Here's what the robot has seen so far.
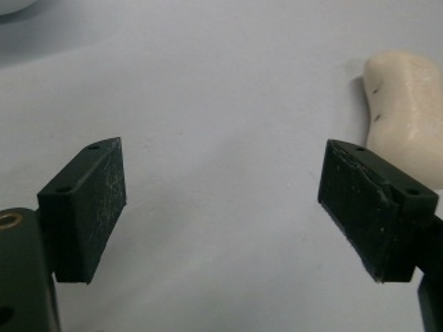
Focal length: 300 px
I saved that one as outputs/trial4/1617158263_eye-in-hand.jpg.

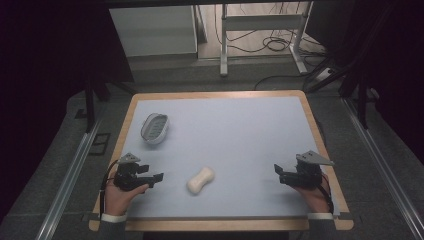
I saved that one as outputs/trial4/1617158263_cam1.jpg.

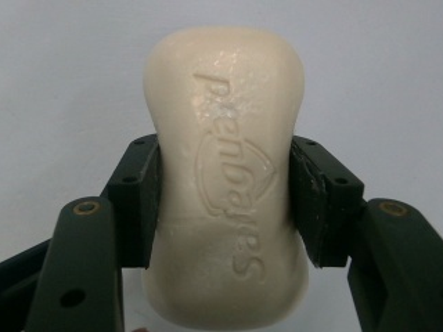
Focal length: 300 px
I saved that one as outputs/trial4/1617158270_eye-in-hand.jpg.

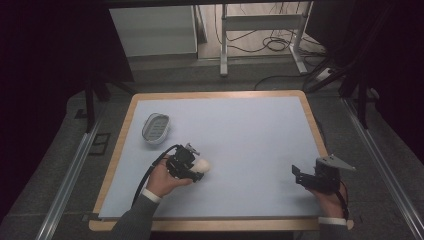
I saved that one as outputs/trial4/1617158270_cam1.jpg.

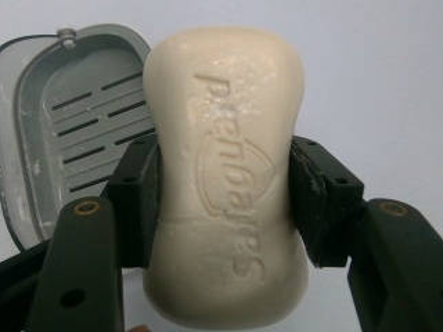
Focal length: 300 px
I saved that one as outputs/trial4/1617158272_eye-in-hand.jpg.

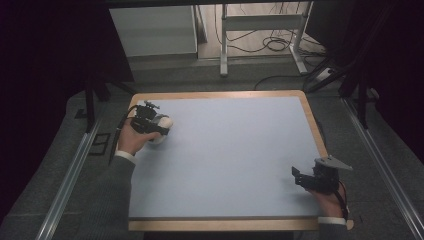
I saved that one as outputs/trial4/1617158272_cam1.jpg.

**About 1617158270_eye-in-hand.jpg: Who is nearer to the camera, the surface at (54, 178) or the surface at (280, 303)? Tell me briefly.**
The surface at (280, 303) is closest.

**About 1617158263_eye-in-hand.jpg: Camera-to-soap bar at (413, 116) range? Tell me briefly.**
Roughly 16.8cm.

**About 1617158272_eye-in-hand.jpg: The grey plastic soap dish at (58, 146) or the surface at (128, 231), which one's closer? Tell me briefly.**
The surface at (128, 231) is closer to the camera.

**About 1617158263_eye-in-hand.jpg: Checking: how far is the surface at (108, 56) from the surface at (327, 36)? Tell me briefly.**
roughly 16.0cm

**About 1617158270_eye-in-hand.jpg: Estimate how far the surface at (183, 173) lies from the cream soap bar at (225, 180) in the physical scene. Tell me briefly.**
I'd say 1.1cm.

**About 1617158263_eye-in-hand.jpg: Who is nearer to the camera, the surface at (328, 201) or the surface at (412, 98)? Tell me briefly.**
The surface at (328, 201) is nearer the lens.

